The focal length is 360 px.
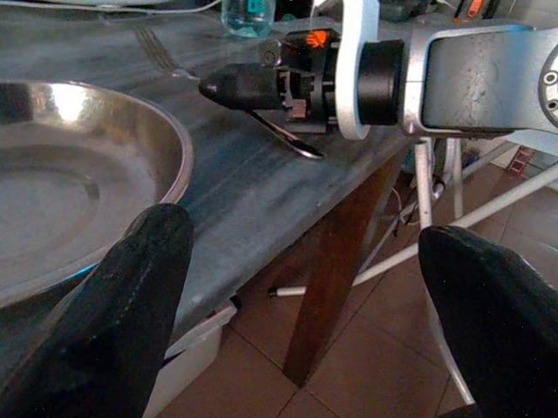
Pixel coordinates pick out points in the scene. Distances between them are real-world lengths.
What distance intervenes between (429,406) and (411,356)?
4.66 inches

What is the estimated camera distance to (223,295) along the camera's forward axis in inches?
5.83

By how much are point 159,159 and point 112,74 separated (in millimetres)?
139

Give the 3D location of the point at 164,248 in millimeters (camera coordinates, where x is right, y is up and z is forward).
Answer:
(-26, -9, 77)

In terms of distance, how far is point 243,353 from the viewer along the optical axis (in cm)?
85.3

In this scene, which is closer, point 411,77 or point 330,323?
point 411,77

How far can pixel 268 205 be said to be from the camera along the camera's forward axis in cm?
18.5

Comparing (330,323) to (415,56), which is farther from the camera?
(330,323)

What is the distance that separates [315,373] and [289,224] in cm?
77.3

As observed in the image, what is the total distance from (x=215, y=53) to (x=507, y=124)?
0.948ft

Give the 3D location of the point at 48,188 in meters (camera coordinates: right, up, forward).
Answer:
(-0.117, 0.010, 0.175)

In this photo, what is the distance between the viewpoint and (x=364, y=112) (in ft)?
0.632

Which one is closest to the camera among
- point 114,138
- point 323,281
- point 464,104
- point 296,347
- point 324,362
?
point 464,104

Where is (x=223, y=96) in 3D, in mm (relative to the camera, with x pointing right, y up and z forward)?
(-38, 73, 229)

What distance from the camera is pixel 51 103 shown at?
0.637 ft

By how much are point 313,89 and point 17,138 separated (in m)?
0.163

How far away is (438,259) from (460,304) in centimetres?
1.4

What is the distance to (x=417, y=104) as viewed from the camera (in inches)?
6.99

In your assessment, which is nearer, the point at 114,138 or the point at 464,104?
the point at 464,104

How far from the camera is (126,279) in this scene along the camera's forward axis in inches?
2.56

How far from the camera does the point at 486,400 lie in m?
0.071

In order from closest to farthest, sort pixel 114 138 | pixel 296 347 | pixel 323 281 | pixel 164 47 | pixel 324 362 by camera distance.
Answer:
pixel 114 138 → pixel 164 47 → pixel 323 281 → pixel 296 347 → pixel 324 362

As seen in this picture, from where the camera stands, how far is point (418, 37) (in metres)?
0.172
